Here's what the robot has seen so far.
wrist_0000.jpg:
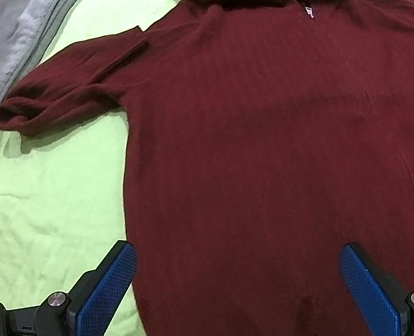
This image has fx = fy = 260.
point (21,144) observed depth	273 millimeters
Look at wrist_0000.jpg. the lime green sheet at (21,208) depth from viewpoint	226 millimeters
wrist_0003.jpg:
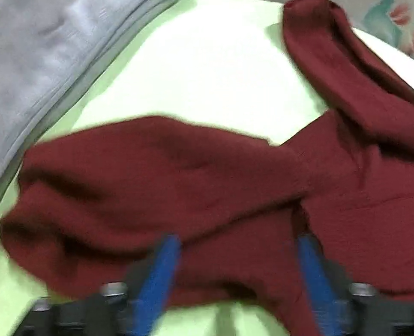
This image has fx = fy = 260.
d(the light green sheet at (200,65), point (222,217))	187 millimeters
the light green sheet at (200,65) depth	283 millimeters
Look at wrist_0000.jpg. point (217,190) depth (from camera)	192 millimeters
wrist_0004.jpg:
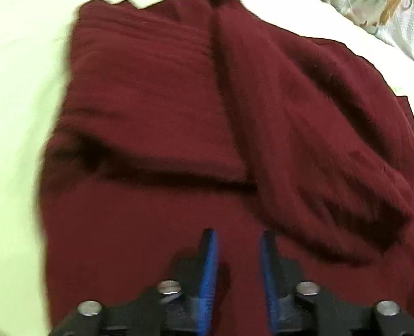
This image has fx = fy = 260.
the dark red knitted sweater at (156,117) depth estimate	164 millimeters
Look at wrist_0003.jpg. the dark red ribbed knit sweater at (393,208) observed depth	182 millimeters
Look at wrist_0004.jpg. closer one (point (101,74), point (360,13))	point (101,74)
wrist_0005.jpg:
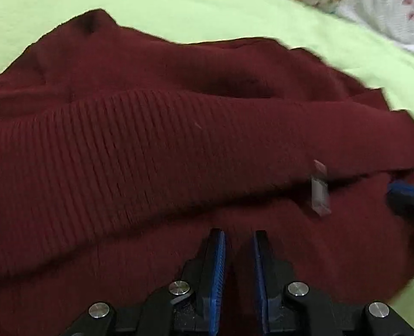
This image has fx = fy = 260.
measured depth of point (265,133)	133 millimeters
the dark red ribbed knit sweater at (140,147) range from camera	113 millimeters
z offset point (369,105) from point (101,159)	145 millimeters
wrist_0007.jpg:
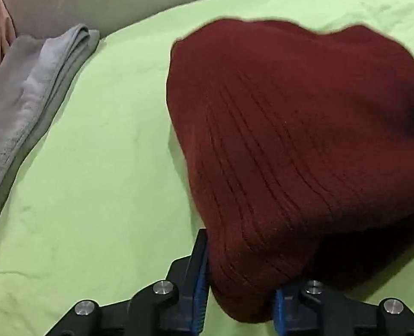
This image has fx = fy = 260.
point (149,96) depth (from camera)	324 millimeters
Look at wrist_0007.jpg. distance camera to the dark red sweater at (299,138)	105 millimeters
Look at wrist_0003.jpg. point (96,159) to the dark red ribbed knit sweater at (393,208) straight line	235 millimeters
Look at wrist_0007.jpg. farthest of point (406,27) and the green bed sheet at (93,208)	point (406,27)
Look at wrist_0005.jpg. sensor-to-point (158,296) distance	71 millimeters
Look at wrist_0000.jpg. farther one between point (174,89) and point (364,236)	point (174,89)
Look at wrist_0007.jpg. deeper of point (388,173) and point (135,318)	point (388,173)
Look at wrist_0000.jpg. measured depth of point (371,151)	180 millimeters
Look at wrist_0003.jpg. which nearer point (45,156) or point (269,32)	point (45,156)
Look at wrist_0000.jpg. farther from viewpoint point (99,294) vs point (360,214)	point (360,214)
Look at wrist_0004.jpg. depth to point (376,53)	397 millimeters
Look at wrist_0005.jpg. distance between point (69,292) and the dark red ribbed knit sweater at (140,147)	72 millimeters
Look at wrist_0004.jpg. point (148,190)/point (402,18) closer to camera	point (148,190)
